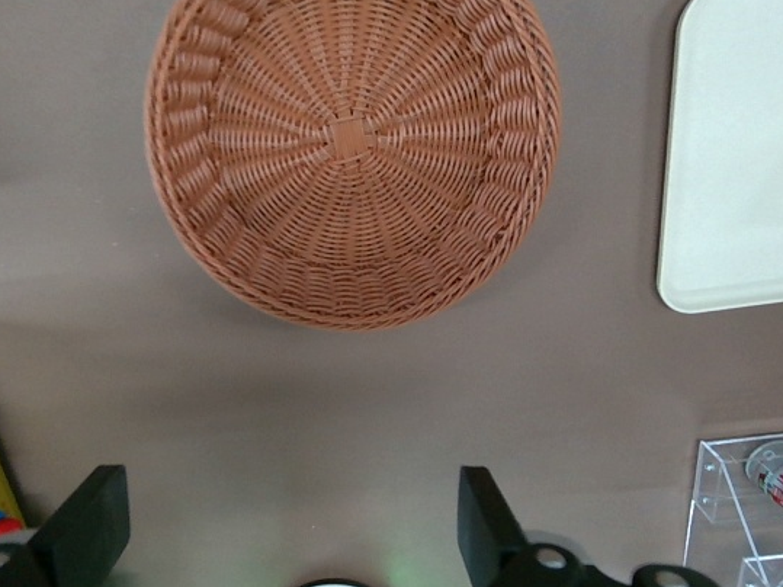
### If I'm looking through this camera, how far away is the basket seen at column 353, row 95?
42.2 centimetres.

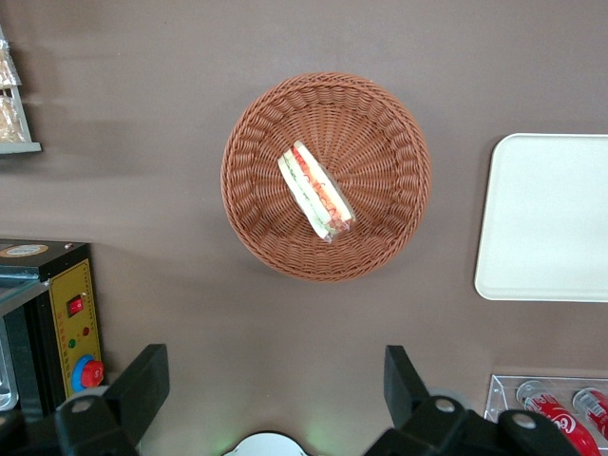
### If I'm looking through this camera, how far away is the round reddish-brown basket seen at column 353, row 125?
53.0 centimetres.

